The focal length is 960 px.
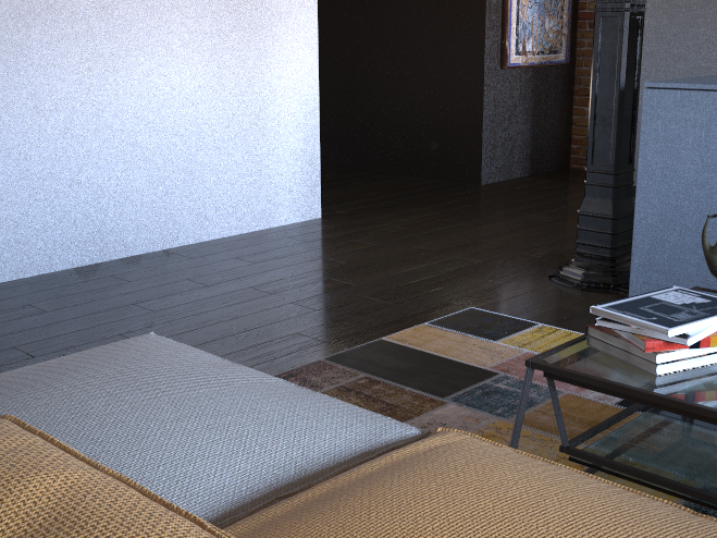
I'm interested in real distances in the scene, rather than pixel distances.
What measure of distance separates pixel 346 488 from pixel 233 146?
369cm

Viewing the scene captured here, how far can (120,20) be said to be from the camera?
14.3 feet

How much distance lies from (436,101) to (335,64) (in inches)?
39.6

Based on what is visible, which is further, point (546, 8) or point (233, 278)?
point (546, 8)

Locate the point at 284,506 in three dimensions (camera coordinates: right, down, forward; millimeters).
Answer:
(-107, 345, 1391)

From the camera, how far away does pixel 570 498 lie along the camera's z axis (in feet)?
4.55

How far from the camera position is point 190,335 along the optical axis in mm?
3407

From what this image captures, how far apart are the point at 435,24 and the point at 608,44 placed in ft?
9.37

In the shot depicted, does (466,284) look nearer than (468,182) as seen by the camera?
Yes

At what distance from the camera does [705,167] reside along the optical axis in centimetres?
348

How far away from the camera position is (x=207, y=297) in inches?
153

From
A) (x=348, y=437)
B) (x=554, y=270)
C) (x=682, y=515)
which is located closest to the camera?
(x=682, y=515)

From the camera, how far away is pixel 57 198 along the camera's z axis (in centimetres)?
427

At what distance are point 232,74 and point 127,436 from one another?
3507mm

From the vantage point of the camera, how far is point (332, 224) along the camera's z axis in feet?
17.3

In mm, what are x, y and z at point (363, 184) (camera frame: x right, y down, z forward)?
(37, -574, 6604)

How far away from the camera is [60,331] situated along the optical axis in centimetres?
347

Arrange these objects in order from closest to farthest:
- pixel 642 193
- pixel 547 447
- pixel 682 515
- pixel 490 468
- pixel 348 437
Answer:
pixel 682 515 < pixel 490 468 < pixel 348 437 < pixel 547 447 < pixel 642 193

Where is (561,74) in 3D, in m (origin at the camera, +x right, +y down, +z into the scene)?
(1.47, -1.40, 7.03)

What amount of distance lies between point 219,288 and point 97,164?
2.95 feet

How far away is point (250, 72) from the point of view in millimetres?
4948

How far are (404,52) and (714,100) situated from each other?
11.9ft
